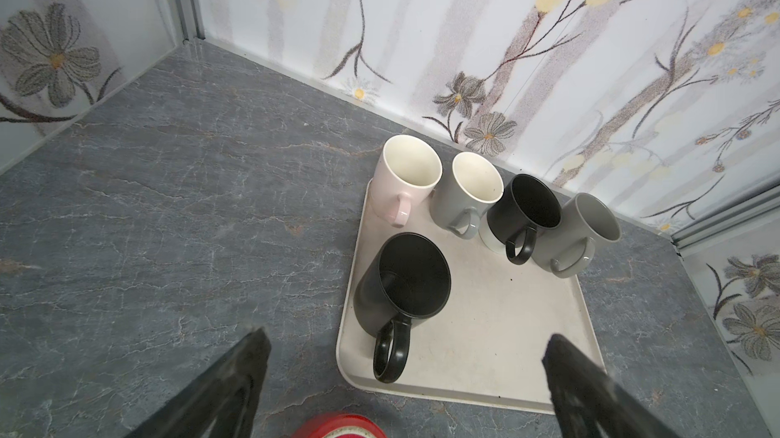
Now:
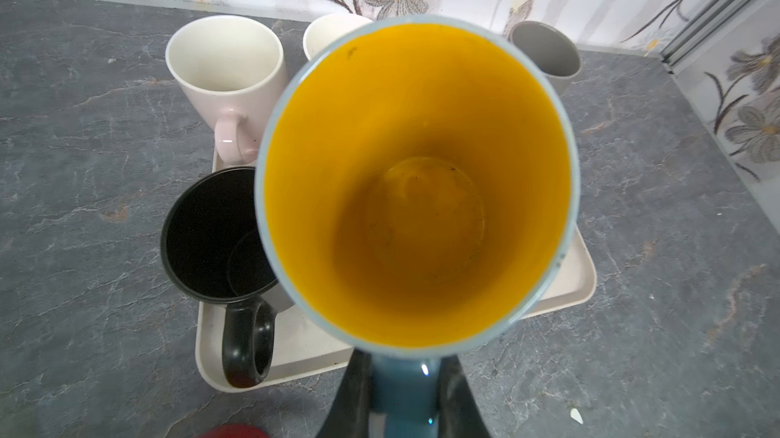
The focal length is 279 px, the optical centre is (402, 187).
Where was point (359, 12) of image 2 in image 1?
[456, 137]
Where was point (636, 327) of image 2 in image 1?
out of view
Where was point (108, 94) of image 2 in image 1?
[301, 145]
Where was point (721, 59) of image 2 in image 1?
[720, 258]
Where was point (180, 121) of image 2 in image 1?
[340, 178]
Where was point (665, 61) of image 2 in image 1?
[675, 243]
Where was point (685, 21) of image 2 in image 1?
[692, 219]
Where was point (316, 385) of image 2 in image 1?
[403, 407]
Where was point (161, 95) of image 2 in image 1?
[331, 157]
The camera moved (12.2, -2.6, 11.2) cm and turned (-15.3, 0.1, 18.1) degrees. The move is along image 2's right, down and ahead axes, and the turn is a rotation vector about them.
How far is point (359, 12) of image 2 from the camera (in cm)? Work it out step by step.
Match in image 1: (456, 137)
Lens distortion: small, but non-square pixels can throw off triangulation
Depth ≈ 43.7 cm
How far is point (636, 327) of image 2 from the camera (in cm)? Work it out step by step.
Match in image 1: out of view, so can't triangulate
Depth ≈ 29.5 cm
